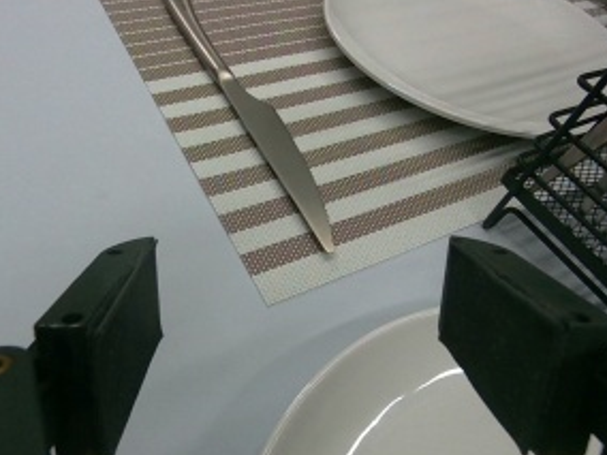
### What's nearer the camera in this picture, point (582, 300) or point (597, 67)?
point (582, 300)

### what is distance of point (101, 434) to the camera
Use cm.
6.6

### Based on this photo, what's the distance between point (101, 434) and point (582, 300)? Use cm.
7.8

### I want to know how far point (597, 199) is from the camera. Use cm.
18.0

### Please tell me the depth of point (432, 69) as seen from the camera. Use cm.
29.6

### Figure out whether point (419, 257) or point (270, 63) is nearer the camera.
point (419, 257)

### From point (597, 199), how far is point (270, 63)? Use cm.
18.7

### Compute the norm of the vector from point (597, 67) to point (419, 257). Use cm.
21.7

